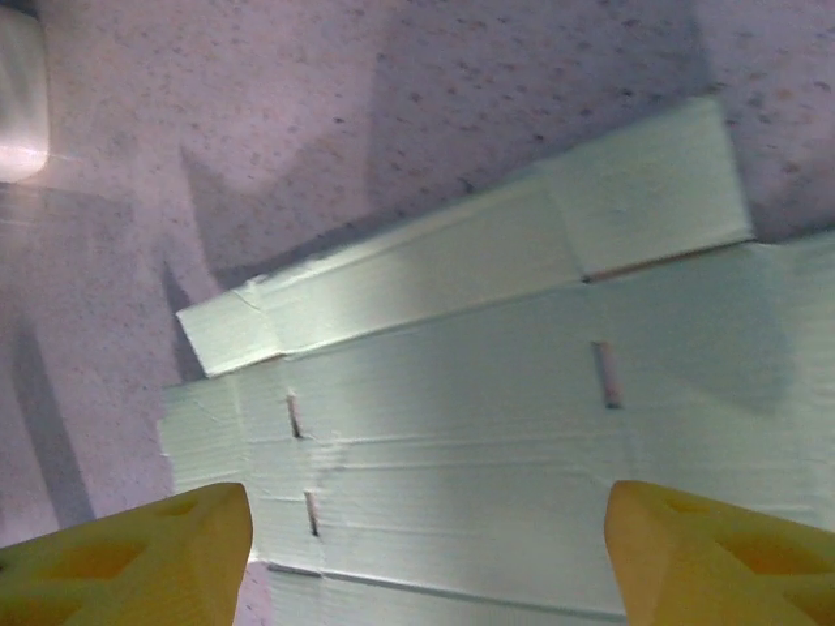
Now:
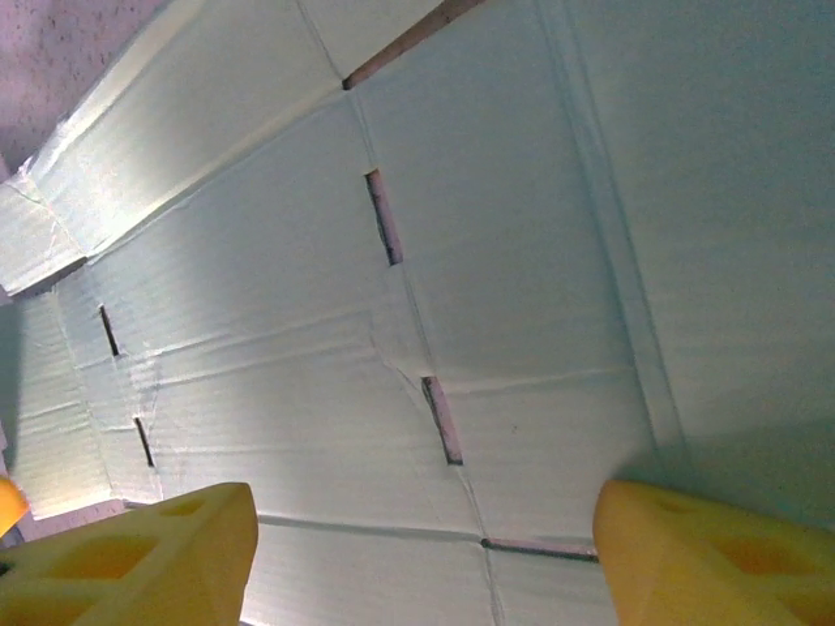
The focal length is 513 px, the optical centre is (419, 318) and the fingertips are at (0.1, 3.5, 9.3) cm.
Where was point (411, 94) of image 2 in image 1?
[643, 297]
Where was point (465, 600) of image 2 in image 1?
out of view
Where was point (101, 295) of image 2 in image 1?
[292, 386]
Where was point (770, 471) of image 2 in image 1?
out of view
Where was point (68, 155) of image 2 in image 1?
[306, 282]
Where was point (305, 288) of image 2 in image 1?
[520, 414]
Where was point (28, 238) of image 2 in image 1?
[238, 334]
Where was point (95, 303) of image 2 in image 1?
[284, 391]
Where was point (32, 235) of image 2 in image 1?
[242, 332]
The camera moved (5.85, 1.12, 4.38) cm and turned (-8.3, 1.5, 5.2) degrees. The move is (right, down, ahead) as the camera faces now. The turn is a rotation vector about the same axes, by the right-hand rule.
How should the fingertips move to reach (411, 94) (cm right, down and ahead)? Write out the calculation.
Same point in image 1: (643, 297)
Lens distortion: small
With the camera's turn undone = (643, 297) rotated by (8.3, -1.5, -5.2) degrees = (625, 202)
Shift in x = 625 − 411 = 214 px
Pixels from centre = 625 − 419 = 206 px
Depth = (focal length × move right − pixels from centre × move ahead) ÷ shift = (513 × 5.85 − 206 × 4.38) ÷ 214 = (3001.05 − 902.28) ÷ 214 = 2098.77 ÷ 214 = 9.8 cm
Right of the camera = (x − centre x) × depth ÷ focal length = (411 − 419) × 9.8 ÷ 513 = -0.2 cm
Down from the camera = (y − centre y) × depth ÷ focal length = (94 − 318) × 9.8 ÷ 513 = -4.3 cm
Offset = (right, down, depth) − fingertips = (-0.2, -4.3, 9.8) − (0.1, 3.5, 9.3) = (-0.3, -7.8, 0.5) cm
If I closed now, would that point be between the fingertips? no
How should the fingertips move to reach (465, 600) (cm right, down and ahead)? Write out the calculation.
Same point in image 1: out of view, so can't triangulate
Depth by eye ≈ 11.8 cm
Right of the camera = (x − centre x) × depth ÷ focal length = (465 − 419) × 11.8 ÷ 513 = 1.1 cm
Down from the camera = (y − centre y) × depth ÷ focal length = (600 − 318) × 11.8 ÷ 513 = 6.5 cm
Offset = (right, down, depth) − fingertips = (1.1, 6.5, 11.8) − (0.1, 3.5, 9.3) = (1.0, 3.0, 2.5) cm
If I closed now, would that point be between the fingertips? no
